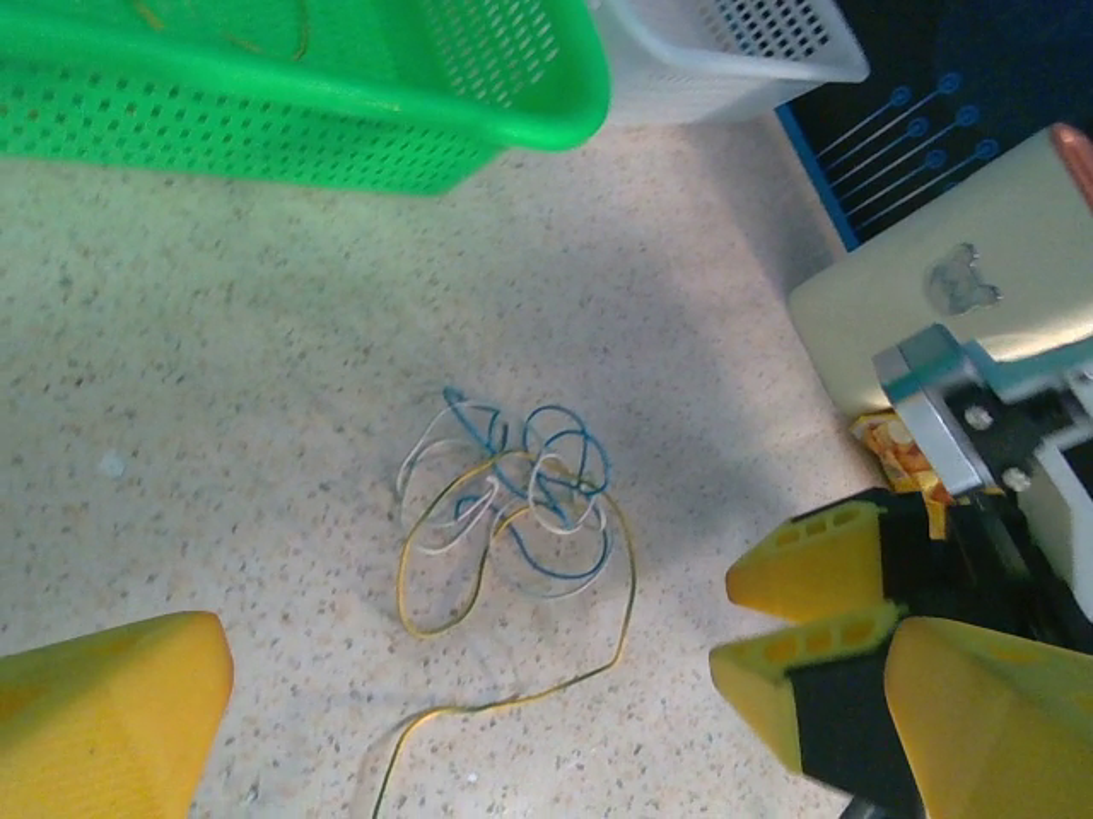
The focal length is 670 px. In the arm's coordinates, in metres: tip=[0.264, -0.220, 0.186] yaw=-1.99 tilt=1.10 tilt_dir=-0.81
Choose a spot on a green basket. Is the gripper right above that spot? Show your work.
Green basket: at (378, 94)
Where the gripper would land: (243, 712)
Gap right in the picture: about -0.020 m, after correcting for the viewing angle (in raw pixels, the point is right of the landing spot)
Gap up in the picture: about 0.185 m
Picture right, in the arm's axes = (cos(yaw), sin(yaw)) = (cos(-1.99), sin(-1.99)) = (-0.407, -0.913)
Picture up, in the arm's axes = (-sin(yaw), cos(yaw)) = (0.913, -0.407)
Move = gap right * picture right + gap up * picture up = -0.020 * (-0.407, -0.913) + 0.185 * (0.913, -0.407) = (0.177, -0.057) m
Goal = tip + move = (0.264, -0.220) + (0.177, -0.057) = (0.441, -0.277) m
Length of the move = sqrt(0.177^2 + (-0.057)^2) = 0.186 m
Lined up (within 0.02 m)? 0.186 >= 0.02, so no
